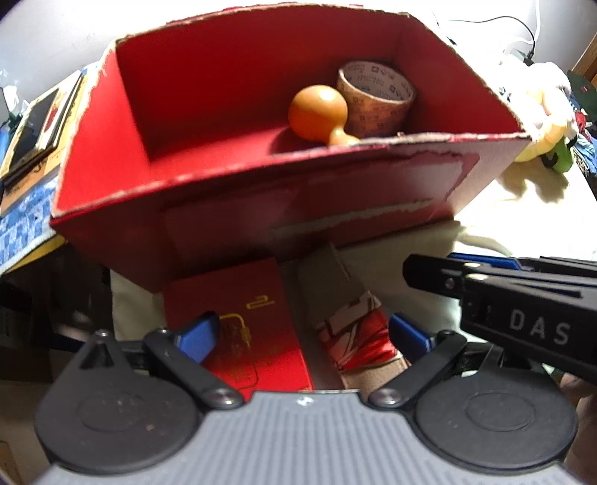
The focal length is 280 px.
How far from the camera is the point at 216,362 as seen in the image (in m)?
0.15

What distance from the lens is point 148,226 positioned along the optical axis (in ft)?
0.38

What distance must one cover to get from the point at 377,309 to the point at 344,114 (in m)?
0.17

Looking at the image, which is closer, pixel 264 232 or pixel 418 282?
pixel 418 282

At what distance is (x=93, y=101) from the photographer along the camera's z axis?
124 mm

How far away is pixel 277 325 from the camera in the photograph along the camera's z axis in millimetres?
165

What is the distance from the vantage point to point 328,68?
25.7 centimetres

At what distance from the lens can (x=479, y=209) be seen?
0.866ft

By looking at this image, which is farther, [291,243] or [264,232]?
[291,243]

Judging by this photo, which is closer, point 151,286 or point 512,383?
point 512,383

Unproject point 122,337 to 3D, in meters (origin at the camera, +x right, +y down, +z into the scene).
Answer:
(-0.156, 0.075, 0.187)

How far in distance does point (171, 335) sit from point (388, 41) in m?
0.33

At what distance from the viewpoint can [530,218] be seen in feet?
0.89

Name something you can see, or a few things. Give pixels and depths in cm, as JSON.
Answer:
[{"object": "flat red packet", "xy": [257, 320], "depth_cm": 16.5}, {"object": "orange gourd", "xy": [317, 112], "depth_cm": 22.6}, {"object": "red cardboard box", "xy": [261, 209], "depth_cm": 13.3}]

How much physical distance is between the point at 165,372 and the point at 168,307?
0.10 m

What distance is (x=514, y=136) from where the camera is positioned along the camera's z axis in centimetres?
13.4

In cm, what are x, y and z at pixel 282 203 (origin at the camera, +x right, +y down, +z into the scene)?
(-1.2, -2.2, 13.4)

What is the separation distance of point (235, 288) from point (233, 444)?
13.0 cm
